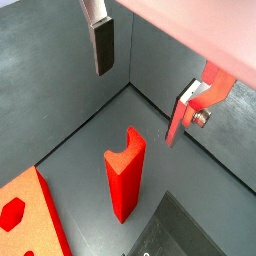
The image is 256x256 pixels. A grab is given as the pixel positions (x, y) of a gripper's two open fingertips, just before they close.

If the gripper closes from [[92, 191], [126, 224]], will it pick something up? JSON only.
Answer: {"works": false, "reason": "slips"}

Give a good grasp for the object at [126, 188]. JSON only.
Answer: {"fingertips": [[109, 208], [139, 131]]}

